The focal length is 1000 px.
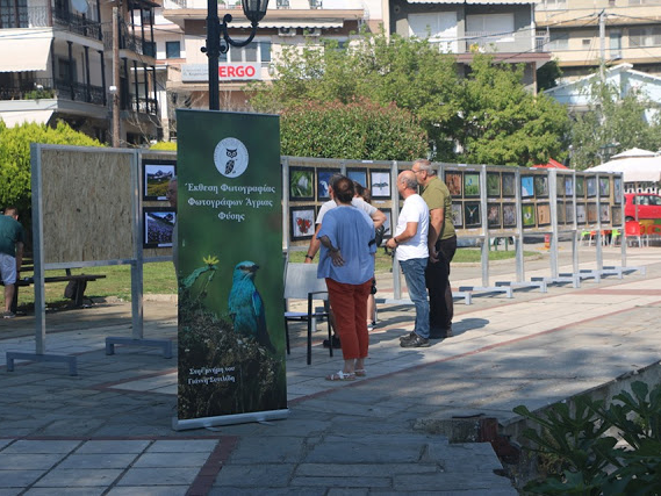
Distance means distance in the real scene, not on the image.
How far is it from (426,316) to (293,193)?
2746 millimetres

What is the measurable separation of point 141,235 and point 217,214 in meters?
3.95

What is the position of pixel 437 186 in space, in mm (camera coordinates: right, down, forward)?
(1218, -702, 11439)

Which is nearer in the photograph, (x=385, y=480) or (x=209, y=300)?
(x=385, y=480)

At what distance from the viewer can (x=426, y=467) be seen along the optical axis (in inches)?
217

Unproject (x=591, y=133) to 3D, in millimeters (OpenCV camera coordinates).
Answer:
(12735, -5604, 48818)

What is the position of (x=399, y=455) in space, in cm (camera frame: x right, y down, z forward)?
(39, 119, 574)

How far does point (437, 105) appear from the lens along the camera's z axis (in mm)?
43822

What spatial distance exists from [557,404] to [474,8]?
2117 inches

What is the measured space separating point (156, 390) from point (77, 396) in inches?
25.0

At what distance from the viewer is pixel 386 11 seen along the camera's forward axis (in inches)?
2187

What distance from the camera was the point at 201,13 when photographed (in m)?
54.0

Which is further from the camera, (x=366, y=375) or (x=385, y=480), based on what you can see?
(x=366, y=375)

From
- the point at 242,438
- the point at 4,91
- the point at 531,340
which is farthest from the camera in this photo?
the point at 4,91

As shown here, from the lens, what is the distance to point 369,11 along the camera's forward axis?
55571mm

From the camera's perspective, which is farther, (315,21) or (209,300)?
(315,21)

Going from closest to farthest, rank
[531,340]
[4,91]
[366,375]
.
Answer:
1. [366,375]
2. [531,340]
3. [4,91]

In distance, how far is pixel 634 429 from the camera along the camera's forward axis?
147 inches

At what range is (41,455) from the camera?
6.04 meters

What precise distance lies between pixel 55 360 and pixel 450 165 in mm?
7490

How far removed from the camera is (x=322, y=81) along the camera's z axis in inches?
1614

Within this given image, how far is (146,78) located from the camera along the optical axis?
2098 inches

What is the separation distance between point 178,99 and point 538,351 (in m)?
47.9
